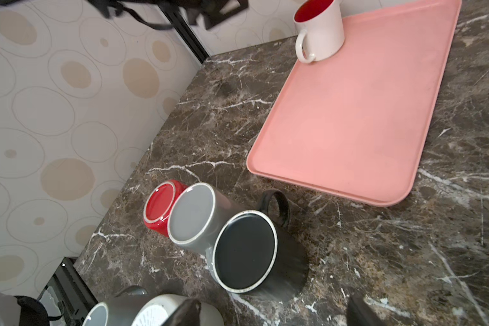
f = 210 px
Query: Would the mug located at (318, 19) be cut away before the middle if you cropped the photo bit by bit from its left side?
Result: No
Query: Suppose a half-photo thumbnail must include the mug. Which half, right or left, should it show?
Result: Right
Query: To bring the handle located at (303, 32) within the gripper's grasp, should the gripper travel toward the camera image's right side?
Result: Yes
